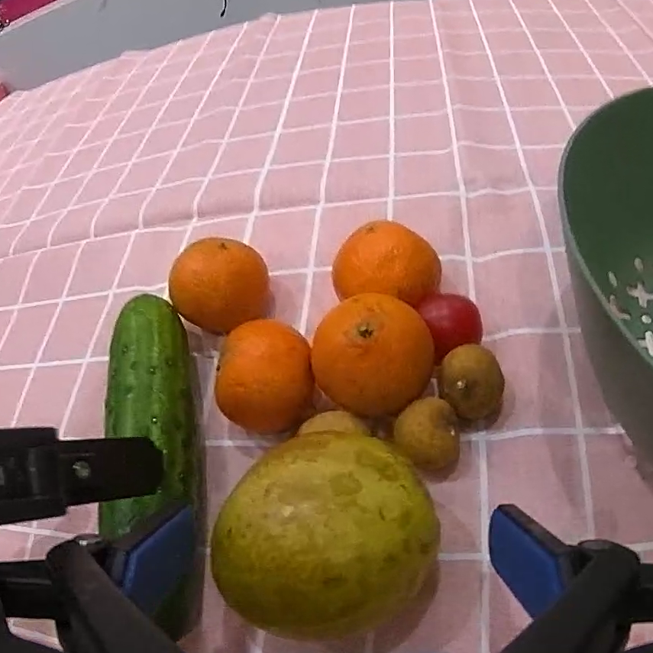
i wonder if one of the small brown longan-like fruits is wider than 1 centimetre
yes
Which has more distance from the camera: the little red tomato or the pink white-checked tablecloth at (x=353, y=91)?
That would be the pink white-checked tablecloth.
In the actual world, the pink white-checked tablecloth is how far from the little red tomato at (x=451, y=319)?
Straight line: 24.7 centimetres.
